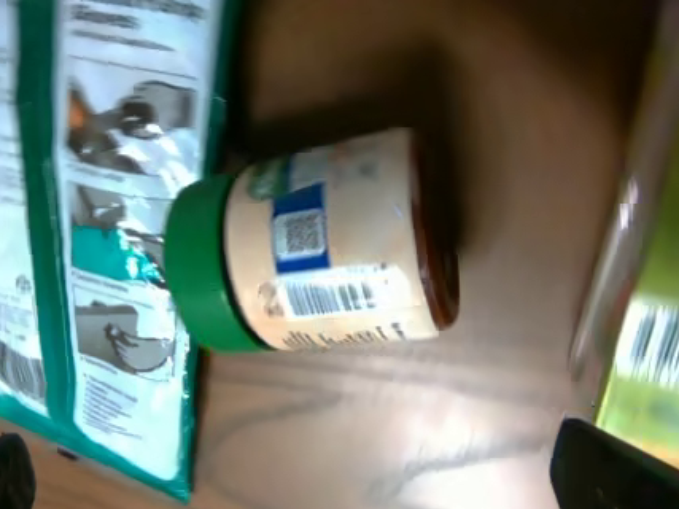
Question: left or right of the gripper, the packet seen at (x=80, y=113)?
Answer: Left.

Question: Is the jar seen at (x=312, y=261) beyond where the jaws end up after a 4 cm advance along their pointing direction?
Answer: Yes.

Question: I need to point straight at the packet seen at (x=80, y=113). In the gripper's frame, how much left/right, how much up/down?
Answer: Left by 0.078 m; up by 0.049 m.

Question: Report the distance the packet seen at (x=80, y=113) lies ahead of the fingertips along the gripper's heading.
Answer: Around 0.133 m.

